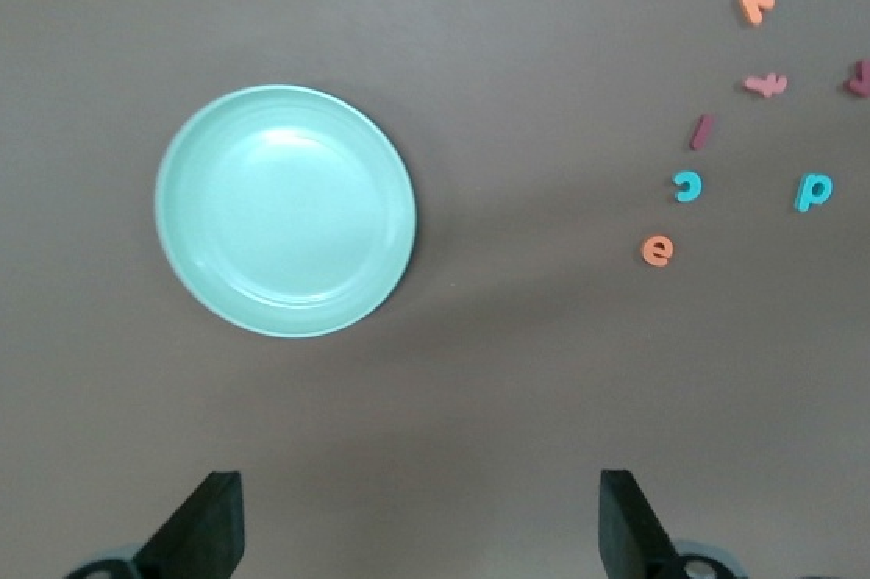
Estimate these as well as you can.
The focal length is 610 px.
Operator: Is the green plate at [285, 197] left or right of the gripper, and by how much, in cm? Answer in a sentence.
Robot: The arm's lateral step to align the jaws with the green plate is 13.0 cm to the left.
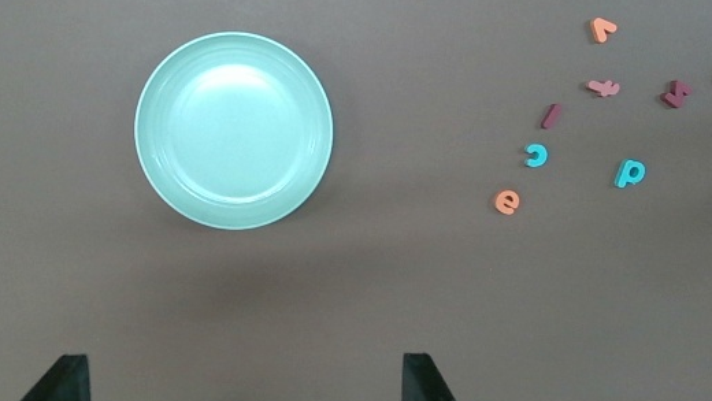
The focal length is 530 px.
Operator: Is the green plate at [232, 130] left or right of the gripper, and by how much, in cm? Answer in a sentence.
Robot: The arm's lateral step to align the jaws with the green plate is 4.1 cm to the left.
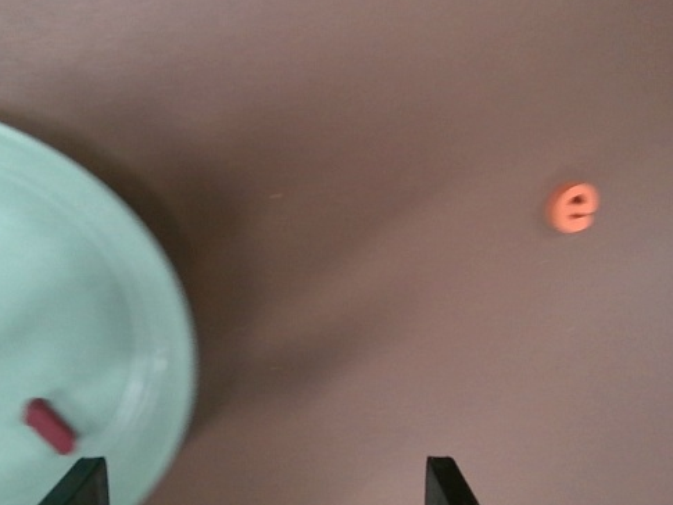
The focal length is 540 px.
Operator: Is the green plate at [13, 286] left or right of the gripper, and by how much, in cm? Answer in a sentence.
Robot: The arm's lateral step to align the jaws with the green plate is 9.8 cm to the left.
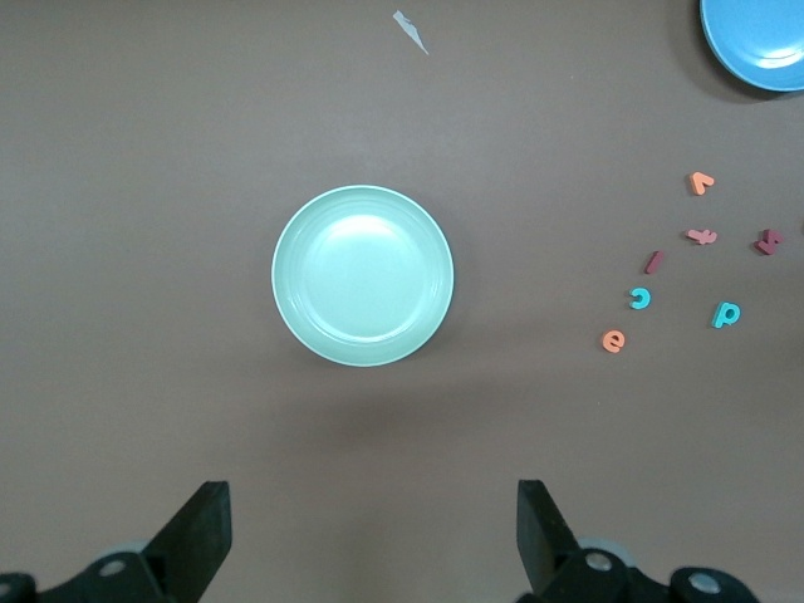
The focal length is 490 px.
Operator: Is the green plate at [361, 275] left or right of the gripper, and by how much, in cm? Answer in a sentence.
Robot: The arm's lateral step to align the jaws with the green plate is 4.1 cm to the left.
